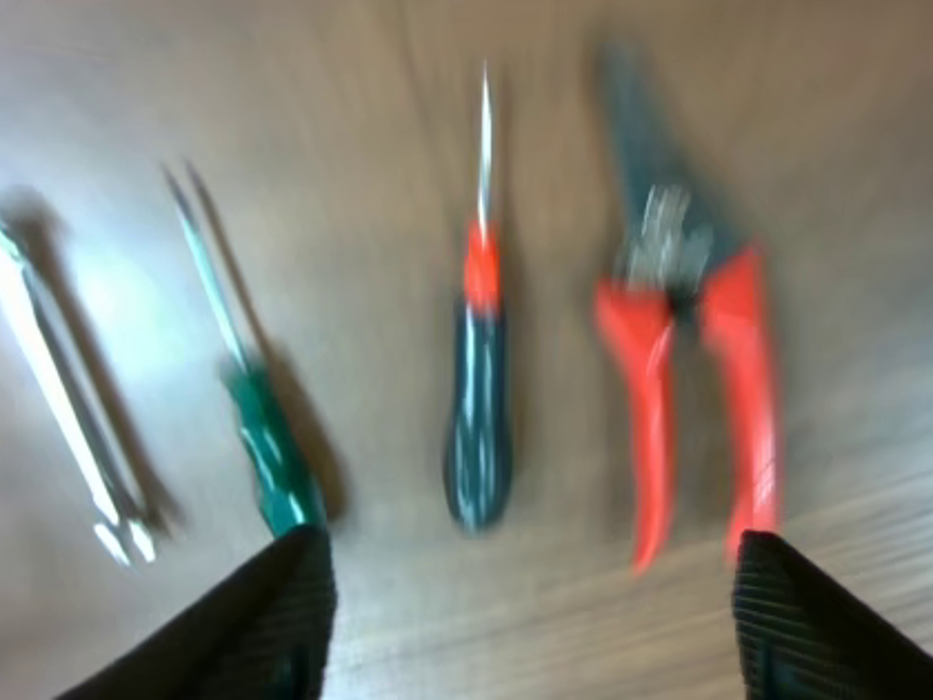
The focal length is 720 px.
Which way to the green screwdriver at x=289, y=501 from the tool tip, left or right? Left
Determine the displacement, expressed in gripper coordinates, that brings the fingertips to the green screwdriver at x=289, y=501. 81 millimetres left, then 89 millimetres down, then 116 millimetres forward
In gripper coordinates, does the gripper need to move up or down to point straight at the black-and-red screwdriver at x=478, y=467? Down
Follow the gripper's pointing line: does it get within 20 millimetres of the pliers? No
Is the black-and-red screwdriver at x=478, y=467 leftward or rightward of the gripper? Left
